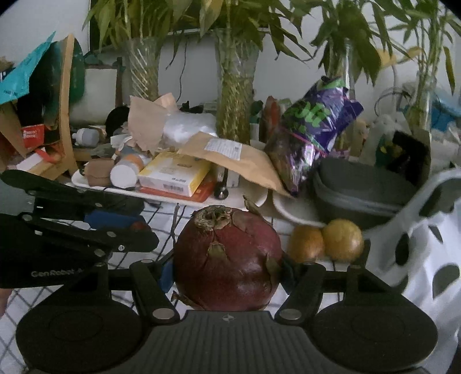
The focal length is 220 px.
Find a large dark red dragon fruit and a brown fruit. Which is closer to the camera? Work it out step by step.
Large dark red dragon fruit: pixel (228, 252), depth: about 10.1 cm
Brown fruit: pixel (343, 238), depth: about 24.1 cm
Depths: 10.1 < 24.1
Closer to the camera: large dark red dragon fruit
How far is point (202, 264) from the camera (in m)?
0.101
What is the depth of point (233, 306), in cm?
9.7
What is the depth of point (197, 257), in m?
0.103
